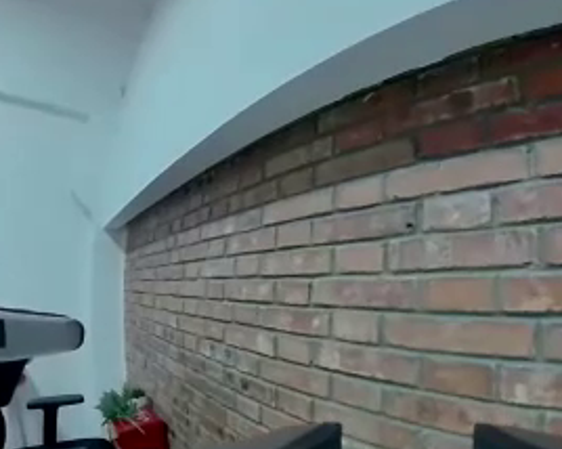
**Question:** Depth estimate for point column 424, row 225, please. Report lengths in mm. Leave out the unit.
**Answer:** 431

**Question:** At what distance from the camera does point column 227, row 231 appear? Report lengths in mm. Leave out the unit.
**Answer:** 924

**Question:** please estimate depth for point column 393, row 217
Report lengths in mm. Leave out the unit.
**Answer:** 481

**Question:** How far is point column 424, row 225 located from point column 344, row 420? Report lengths in mm. Leave out the unit.
**Answer:** 368

**Question:** does point column 498, row 36 sit closer to the lens than point column 412, row 147 does
Reply YES or NO.
**Answer:** YES

